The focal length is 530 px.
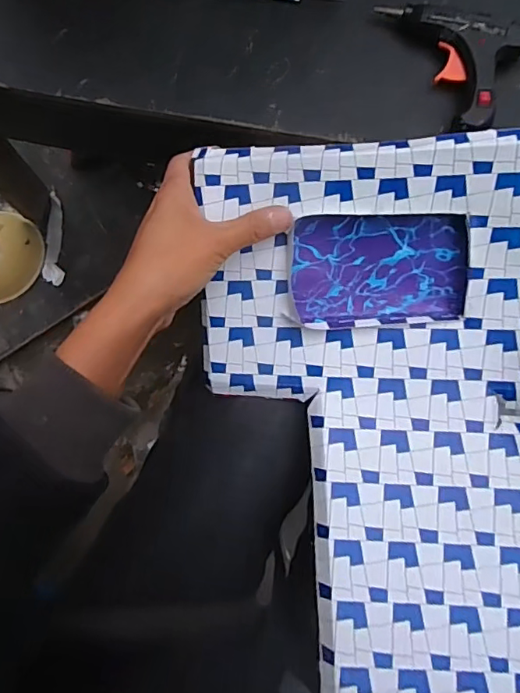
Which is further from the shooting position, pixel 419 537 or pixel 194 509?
pixel 194 509

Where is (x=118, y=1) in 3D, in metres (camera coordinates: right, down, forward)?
(-0.136, -0.330, 0.445)

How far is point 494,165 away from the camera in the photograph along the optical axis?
333mm

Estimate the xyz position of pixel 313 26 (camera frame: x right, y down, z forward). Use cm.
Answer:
(4.6, -28.7, 43.9)

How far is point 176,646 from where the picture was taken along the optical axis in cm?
39.3

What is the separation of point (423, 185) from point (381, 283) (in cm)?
7.2

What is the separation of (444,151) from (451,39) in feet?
0.53

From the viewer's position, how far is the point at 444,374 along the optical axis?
38.1 centimetres

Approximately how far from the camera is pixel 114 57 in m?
0.44

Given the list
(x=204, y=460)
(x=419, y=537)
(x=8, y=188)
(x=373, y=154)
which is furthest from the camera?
(x=8, y=188)

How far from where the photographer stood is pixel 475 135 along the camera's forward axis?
0.33 meters

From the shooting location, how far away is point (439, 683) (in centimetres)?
36.3

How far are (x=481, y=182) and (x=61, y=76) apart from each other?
362 mm

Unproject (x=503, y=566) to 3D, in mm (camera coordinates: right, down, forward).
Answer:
(148, 132, 377)

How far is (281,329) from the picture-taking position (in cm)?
38.4

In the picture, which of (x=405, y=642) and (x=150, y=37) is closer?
(x=405, y=642)

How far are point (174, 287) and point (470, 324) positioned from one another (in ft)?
0.66

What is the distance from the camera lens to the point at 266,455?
15.93 inches

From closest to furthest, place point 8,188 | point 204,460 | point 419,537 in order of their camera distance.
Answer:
point 419,537 < point 204,460 < point 8,188

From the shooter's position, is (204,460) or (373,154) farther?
(204,460)

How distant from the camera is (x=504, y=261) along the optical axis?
35.8 centimetres

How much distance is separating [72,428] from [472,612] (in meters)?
0.27

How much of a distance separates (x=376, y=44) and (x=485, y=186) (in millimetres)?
190
